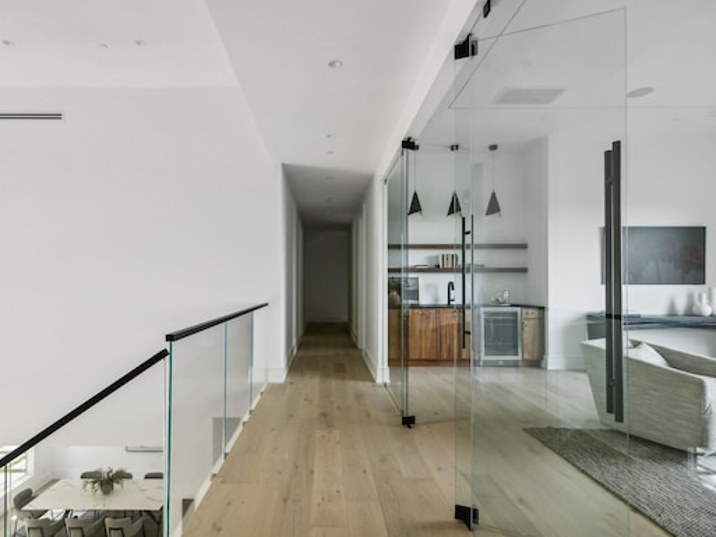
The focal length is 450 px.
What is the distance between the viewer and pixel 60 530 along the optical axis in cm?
701

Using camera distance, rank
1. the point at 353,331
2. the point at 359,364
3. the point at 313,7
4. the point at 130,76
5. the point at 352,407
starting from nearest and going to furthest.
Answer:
1. the point at 313,7
2. the point at 352,407
3. the point at 130,76
4. the point at 359,364
5. the point at 353,331

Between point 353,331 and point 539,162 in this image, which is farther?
point 353,331

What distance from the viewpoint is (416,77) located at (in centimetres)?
338

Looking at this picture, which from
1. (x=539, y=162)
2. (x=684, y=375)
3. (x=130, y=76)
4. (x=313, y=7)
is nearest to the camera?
(x=684, y=375)

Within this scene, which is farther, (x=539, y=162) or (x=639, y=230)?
(x=539, y=162)

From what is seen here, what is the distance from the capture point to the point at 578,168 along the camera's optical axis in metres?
1.64

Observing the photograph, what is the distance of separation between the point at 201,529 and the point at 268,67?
287 centimetres

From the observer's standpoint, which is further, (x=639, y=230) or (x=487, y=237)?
(x=487, y=237)

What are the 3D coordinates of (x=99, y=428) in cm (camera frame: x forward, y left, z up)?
(519, 307, -191)

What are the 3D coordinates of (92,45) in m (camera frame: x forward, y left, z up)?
(4.43, 2.65, 2.23)

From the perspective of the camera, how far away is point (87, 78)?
5.13 metres

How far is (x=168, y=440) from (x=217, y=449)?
3.04ft

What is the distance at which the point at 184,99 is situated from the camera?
5.41 m

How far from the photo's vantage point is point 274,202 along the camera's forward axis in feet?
18.0

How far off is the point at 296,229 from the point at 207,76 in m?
3.63

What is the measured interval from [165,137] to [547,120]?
15.9 ft

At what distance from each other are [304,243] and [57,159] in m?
7.96

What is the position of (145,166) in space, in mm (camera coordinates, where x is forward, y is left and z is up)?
(5339, 2556, 1222)

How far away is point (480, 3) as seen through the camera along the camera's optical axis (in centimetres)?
211

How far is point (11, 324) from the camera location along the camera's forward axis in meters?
5.15

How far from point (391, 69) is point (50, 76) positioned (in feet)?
13.9

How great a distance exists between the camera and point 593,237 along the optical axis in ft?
5.25
